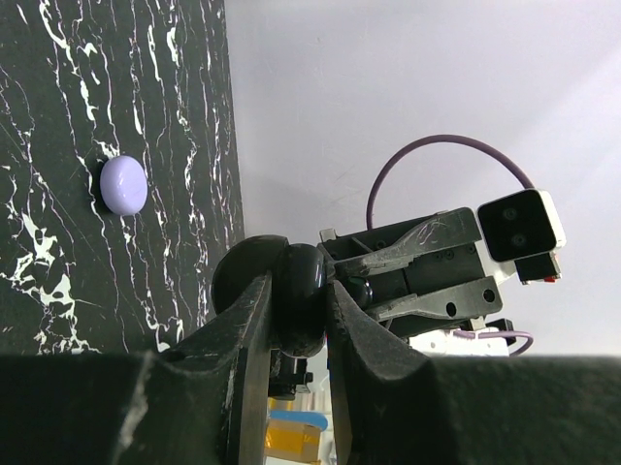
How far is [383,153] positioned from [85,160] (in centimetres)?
54.1

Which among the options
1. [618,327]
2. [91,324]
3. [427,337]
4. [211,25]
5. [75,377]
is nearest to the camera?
[75,377]

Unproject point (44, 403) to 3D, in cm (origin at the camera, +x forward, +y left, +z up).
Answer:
(3.4, 2.4, -1.5)

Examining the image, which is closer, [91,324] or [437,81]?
[91,324]

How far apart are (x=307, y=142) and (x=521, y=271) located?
0.524 meters

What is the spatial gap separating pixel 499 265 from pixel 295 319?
18.6cm

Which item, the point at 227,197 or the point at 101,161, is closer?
the point at 101,161

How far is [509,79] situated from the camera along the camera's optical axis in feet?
2.110

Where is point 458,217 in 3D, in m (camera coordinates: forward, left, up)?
(0.231, -0.094, 0.011)

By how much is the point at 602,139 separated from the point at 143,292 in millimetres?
772

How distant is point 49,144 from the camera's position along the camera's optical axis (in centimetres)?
24.6

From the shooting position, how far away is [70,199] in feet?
0.871

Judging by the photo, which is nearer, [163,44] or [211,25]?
[163,44]

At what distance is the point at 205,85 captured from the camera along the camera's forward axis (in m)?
0.533

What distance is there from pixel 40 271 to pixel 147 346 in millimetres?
163

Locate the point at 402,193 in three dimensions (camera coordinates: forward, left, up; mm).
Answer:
(739, -191, 81)

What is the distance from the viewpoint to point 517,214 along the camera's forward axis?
0.244 meters

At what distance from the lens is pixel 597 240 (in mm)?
724

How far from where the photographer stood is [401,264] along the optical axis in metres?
0.189

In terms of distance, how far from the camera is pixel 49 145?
246 millimetres

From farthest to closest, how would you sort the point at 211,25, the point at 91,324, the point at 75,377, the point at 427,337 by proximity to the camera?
the point at 211,25, the point at 427,337, the point at 91,324, the point at 75,377

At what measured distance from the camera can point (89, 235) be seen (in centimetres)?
28.8

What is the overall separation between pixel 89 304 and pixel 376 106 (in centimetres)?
57.1
